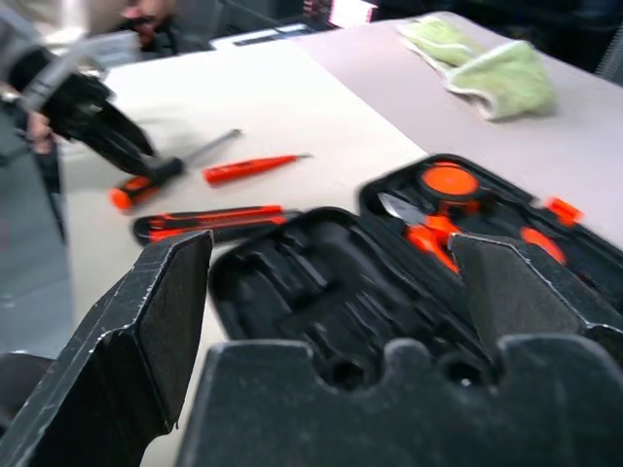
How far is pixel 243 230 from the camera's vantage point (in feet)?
1.082

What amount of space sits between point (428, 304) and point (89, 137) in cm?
32.1

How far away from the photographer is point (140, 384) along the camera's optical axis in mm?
60

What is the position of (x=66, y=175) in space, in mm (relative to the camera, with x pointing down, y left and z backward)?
(-57, 264, -414)

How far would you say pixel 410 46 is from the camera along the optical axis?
2.091 feet

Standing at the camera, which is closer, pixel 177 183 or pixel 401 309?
pixel 401 309

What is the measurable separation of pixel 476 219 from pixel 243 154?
0.252 metres

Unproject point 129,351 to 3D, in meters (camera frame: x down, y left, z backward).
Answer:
(0.019, 0.027, -0.058)

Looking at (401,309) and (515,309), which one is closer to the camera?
(515,309)

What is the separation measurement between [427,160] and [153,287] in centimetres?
35.3

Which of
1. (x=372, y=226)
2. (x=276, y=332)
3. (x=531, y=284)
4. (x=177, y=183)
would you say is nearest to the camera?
(x=531, y=284)

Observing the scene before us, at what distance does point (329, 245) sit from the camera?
315 mm

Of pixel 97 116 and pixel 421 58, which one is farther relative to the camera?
pixel 421 58

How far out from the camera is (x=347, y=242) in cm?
31.6

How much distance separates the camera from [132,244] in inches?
13.39

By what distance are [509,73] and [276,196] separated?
37.0cm

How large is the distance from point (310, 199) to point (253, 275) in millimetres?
109

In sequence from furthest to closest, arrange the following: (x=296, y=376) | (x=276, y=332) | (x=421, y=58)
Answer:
(x=421, y=58) > (x=276, y=332) > (x=296, y=376)

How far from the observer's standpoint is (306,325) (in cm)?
26.5

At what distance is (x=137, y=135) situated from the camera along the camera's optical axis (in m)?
0.388

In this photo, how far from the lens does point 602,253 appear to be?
29.8 centimetres

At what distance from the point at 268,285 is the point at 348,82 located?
38.9 centimetres

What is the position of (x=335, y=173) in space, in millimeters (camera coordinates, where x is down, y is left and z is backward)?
(-57, -28, -403)
